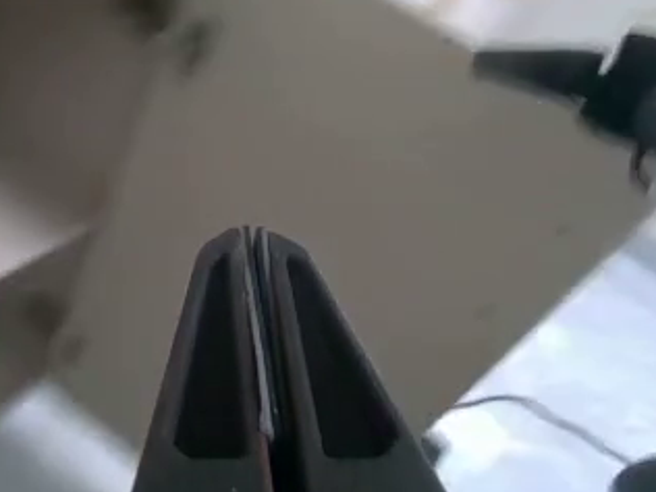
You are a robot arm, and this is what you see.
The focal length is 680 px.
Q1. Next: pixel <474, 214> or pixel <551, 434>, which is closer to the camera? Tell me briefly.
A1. Pixel <474, 214> is nearer.

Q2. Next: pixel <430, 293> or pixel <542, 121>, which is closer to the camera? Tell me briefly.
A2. Pixel <542, 121> is nearer.

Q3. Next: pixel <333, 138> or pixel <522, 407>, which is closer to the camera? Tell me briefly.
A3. Pixel <333, 138> is nearer.

